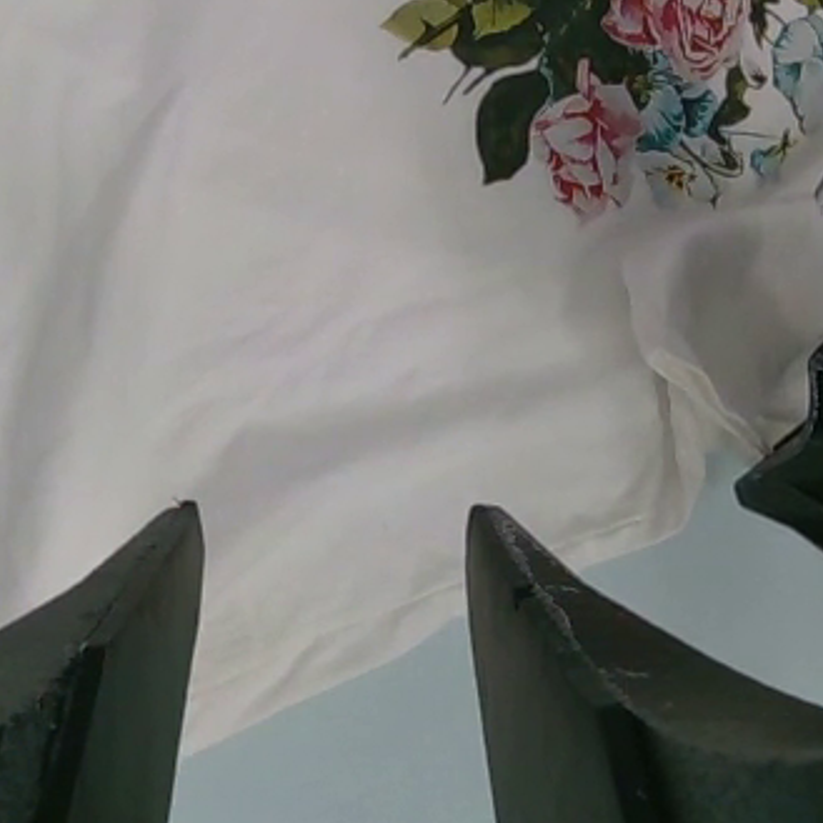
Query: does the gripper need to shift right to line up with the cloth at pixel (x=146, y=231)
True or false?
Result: false
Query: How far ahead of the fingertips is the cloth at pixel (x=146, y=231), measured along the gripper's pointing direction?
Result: 16.7cm
